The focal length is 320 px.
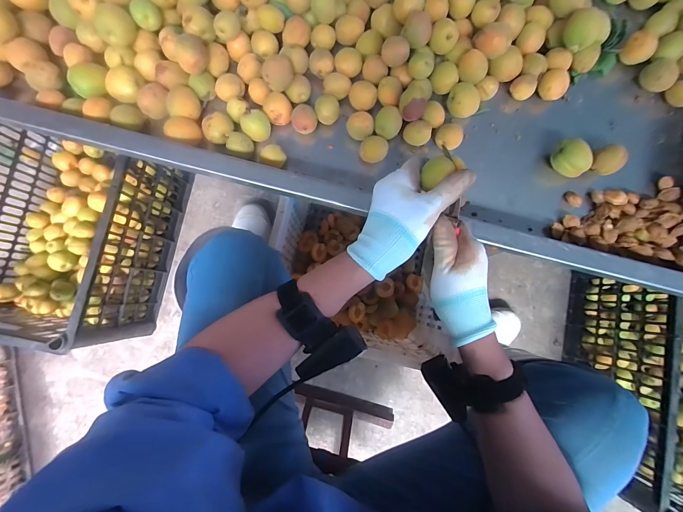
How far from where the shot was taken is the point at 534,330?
827 millimetres

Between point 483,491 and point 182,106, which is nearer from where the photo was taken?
point 483,491

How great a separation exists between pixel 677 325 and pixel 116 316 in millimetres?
1066

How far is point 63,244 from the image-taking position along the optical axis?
2.436 feet

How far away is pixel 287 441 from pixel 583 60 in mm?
656

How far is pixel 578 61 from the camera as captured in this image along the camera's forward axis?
1.497 ft

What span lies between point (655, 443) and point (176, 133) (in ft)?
3.050

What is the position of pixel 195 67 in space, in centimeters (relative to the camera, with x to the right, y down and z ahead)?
(-18.4, -23.8, 40.8)

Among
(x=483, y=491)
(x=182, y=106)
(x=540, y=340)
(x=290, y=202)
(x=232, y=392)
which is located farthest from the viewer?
(x=540, y=340)

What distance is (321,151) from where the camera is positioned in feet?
1.561

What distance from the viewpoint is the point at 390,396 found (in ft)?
2.660

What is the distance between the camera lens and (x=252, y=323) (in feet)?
1.017

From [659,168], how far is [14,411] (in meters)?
1.338

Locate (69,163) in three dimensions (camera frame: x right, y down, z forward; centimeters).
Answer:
(-67.7, -23.0, 80.7)

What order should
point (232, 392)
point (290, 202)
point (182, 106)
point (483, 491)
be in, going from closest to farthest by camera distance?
point (232, 392)
point (483, 491)
point (182, 106)
point (290, 202)

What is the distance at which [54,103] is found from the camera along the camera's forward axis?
424 mm

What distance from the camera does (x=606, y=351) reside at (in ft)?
2.433

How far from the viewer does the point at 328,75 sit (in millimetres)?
444

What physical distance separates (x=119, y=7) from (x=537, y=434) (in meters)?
0.693

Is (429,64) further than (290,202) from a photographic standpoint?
No

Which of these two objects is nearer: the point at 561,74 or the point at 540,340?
the point at 561,74

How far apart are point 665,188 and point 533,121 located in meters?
0.202

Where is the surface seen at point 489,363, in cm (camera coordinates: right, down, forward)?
(14.5, 10.6, 31.8)
